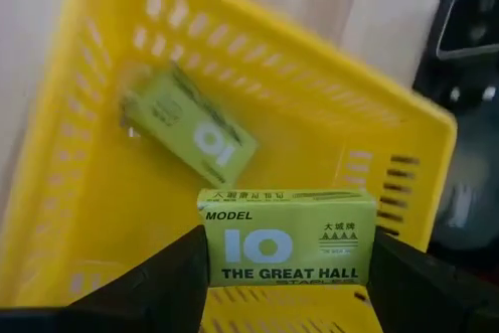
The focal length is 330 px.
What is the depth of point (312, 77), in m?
0.127
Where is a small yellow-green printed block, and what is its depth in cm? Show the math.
Location: (169, 112)
Edges: (137, 84), (246, 163)
Size in the image = √((246 - 137)² + (163 - 84)²) = 135 px
True size ≈ 5.2 cm
Distance = focal length · true size / size in the image = 330 · 5.2 / 135 = 12.7 cm
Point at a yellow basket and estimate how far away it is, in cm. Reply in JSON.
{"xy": [348, 132], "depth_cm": 17.8}
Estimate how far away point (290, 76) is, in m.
0.129
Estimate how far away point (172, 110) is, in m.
0.122
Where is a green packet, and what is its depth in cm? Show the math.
Location: (290, 236)
Edges: (207, 237), (373, 237)
Size in the image = 373 - 207 = 166 px
True size ≈ 4.8 cm
Distance = focal length · true size / size in the image = 330 · 4.8 / 166 = 9.5 cm
